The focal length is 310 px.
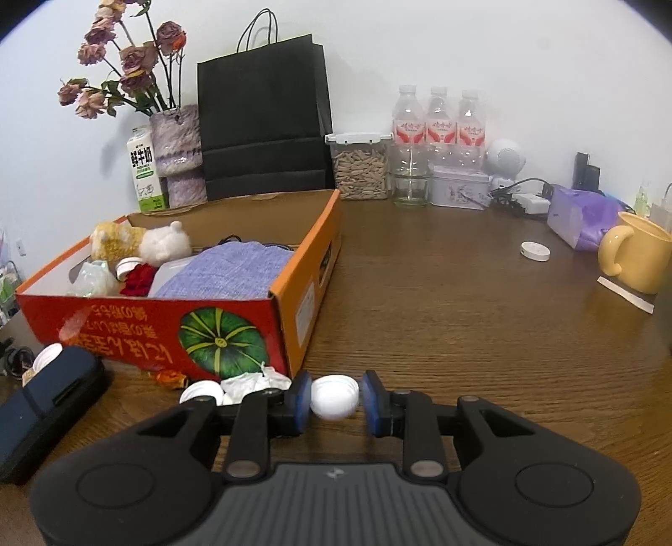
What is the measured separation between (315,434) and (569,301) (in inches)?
10.69

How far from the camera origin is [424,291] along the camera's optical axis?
0.282 m

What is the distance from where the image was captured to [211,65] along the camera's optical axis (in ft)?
1.471

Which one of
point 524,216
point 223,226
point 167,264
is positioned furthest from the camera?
point 524,216

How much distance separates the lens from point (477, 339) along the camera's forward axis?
22.2 centimetres

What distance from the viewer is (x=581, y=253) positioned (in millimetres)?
339

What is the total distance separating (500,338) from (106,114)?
1.069 meters

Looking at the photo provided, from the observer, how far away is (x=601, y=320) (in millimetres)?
222

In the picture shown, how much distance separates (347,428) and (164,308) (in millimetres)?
127

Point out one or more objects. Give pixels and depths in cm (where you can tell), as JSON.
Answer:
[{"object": "white bottle cap", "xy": [334, 397], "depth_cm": 12.0}, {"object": "orange candy", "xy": [172, 378], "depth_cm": 18.8}, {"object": "yellow mug", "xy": [638, 252]}, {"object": "purple cloth", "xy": [227, 269], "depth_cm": 24.1}, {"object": "orange-red cardboard box", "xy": [126, 332], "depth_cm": 18.4}]

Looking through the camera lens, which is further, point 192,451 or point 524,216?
point 524,216

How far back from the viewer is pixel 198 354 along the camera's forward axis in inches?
7.15

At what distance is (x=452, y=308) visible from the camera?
25.7 centimetres

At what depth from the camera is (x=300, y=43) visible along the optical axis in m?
0.404

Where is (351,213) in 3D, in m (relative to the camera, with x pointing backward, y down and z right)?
(-0.493, -0.145, 0.024)

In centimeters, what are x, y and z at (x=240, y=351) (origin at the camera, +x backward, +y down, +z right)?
(-17.4, 2.8, -5.6)

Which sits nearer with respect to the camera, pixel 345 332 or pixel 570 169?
pixel 345 332

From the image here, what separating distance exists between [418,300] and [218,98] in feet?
1.784
